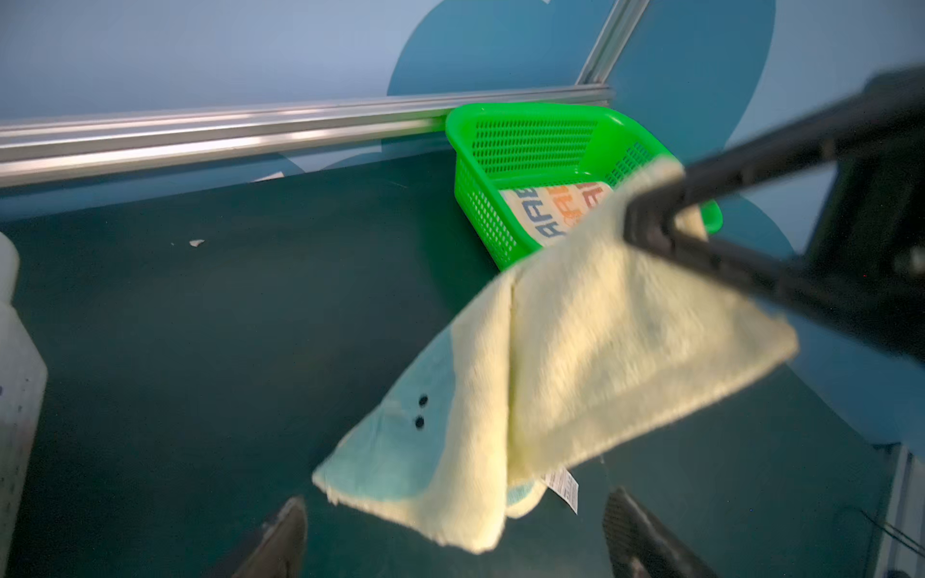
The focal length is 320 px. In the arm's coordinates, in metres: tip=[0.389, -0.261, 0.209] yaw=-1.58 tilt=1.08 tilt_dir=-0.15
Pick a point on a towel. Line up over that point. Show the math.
Towel: pixel (599, 342)
Where the gripper would land: (387, 534)
Offset right in the picture ~ 0.061 m
Offset up in the picture ~ 0.055 m
Picture right, in the arm's axes = (cos(yaw), sin(yaw)) = (cos(-1.58), sin(-1.58)) = (-0.009, -1.000)
Picture up, in the arm's axes = (-sin(yaw), cos(yaw)) = (1.000, -0.009)
Move = offset right * picture right + offset up * picture up = 0.061 * (-0.009, -1.000) + 0.055 * (1.000, -0.009) = (0.054, -0.061) m
Target = tip + move = (0.389, -0.261) + (0.054, -0.061) = (0.443, -0.322) m
Distance to move = sqrt(0.054**2 + (-0.061)**2) = 0.081 m
Lined up before moving (within 0.02 m)? 0.081 >= 0.02, so no
